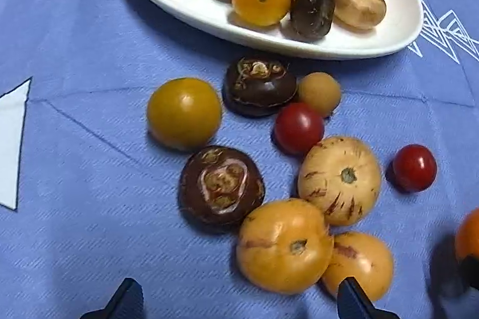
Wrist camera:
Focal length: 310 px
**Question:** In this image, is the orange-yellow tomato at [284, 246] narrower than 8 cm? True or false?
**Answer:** True.

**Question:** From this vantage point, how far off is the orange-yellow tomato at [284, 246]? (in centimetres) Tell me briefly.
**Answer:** Roughly 12.7 cm.

